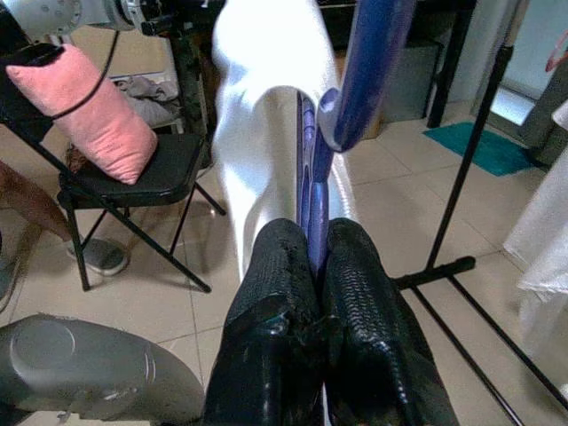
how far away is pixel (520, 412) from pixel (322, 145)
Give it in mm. 1079 millimetres
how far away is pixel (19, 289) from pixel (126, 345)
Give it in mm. 1108 millimetres
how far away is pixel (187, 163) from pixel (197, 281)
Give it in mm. 363 millimetres
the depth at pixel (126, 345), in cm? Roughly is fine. 39 centimetres
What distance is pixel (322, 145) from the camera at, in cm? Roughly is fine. 7 centimetres
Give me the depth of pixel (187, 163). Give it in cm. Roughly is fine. 103 centimetres
